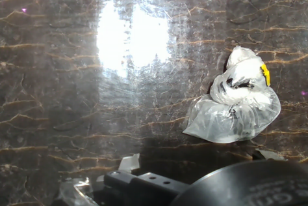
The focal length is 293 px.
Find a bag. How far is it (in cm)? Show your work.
Pixel: (235, 98)
Opposite edges: (210, 141), (266, 67)
Apparent span = sqrt((266 - 210)^2 + (141 - 67)^2) = 93 px
Physical span: about 12.0 cm
Distance = focal length * physical span / apparent span = 293 * 12.0 / 93 = 37.8 cm
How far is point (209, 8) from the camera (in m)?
0.42
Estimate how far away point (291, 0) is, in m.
0.42
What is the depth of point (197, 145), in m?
0.42
